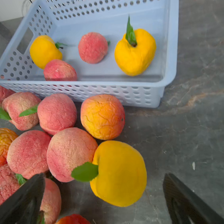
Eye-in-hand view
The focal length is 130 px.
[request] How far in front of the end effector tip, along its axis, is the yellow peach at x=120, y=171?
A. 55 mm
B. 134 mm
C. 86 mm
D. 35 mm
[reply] D
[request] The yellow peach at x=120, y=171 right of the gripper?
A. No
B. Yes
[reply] B
